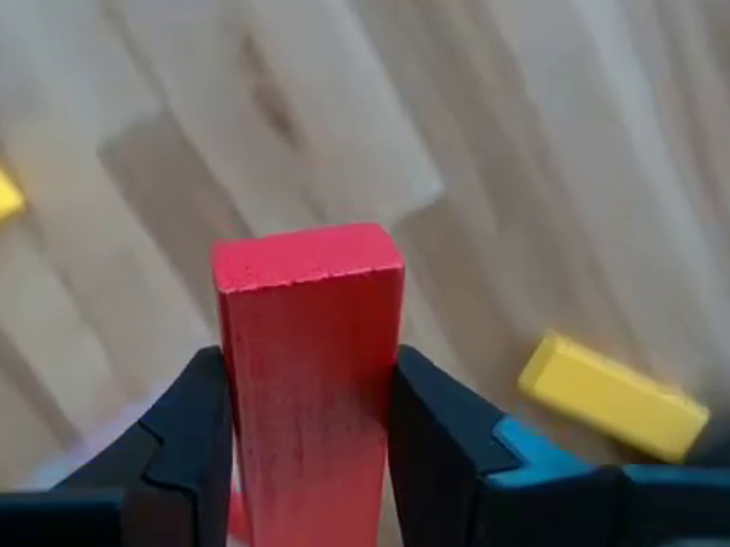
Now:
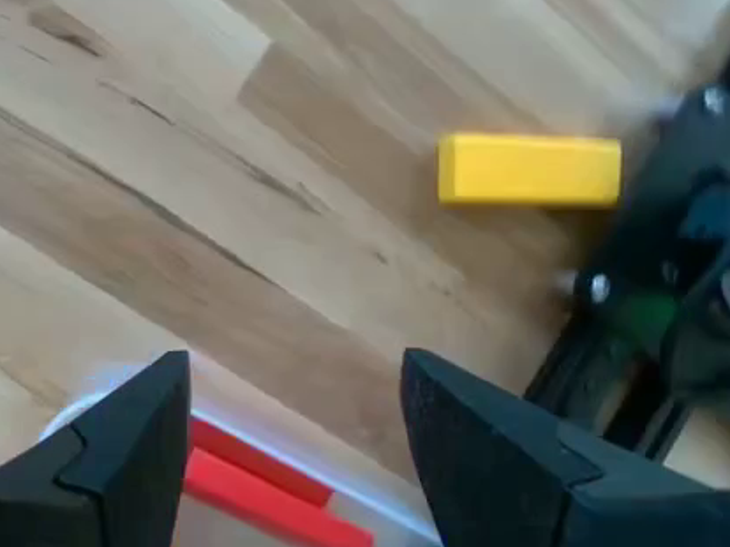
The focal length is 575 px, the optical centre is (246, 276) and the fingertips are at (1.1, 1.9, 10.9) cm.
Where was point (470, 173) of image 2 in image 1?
[556, 377]
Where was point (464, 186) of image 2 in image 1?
[545, 384]
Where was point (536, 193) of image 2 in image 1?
[609, 421]
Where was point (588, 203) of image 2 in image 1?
[653, 451]
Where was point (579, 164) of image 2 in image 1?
[660, 415]
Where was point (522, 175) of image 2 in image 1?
[603, 401]
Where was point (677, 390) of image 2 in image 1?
out of view
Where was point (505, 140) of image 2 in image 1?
[602, 366]
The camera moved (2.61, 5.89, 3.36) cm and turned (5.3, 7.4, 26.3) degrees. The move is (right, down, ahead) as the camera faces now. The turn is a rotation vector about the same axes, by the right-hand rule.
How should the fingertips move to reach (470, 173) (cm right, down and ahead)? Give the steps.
Match in image 1: (556, 377)
Lens distortion: small
Corrected for the turn = (556, 377) rotated by (-5.3, -7.4, -26.3) degrees = (494, 298)
Disparity in y = 298 - 173 = 125 px
Pixels from centre = 298 - 276 = 22 px
Depth = (focal length · move down - pixels from centre · move ahead) / disparity = (575 · 5.89 - 22 · 3.36) / 125 = (3386.75 - 73.92) / 125 = 3312.83 / 125 = 26.5 cm
Right of the camera = (x - centre x) · depth / focal length = (470 - 246) · 26.5 / 575 = 10.3 cm
Down from the camera = (y - centre y) · depth / focal length = (173 - 276) · 26.5 / 575 = -4.7 cm
From the fingertips = (right, down, depth) - fingertips = (10.3, -4.7, 26.5) - (1.1, 1.9, 10.9) = (9.2, -6.6, 15.6) cm
Would the fingertips close on that exact spot? no
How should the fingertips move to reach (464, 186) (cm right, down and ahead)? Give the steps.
Match in image 1: (545, 384)
Lens distortion: small
Corrected for the turn = (545, 384) rotated by (-5.3, -7.4, -26.3) degrees = (488, 308)
Disparity in y = 308 - 186 = 122 px
Pixels from centre = 308 - 276 = 32 px
Depth = (focal length · move down - pixels from centre · move ahead) / disparity = (575 · 5.89 - 32 · 3.36) / 122 = (3386.75 - 107.52) / 122 = 3279.23 / 122 = 26.9 cm
Right of the camera = (x - centre x) · depth / focal length = (464 - 246) · 26.9 / 575 = 10.2 cm
Down from the camera = (y - centre y) · depth / focal length = (186 - 276) · 26.9 / 575 = -4.2 cm
From the fingertips = (right, down, depth) - fingertips = (10.2, -4.2, 26.9) - (1.1, 1.9, 10.9) = (9.1, -6.1, 16.0) cm
Would the fingertips close on that exact spot? no
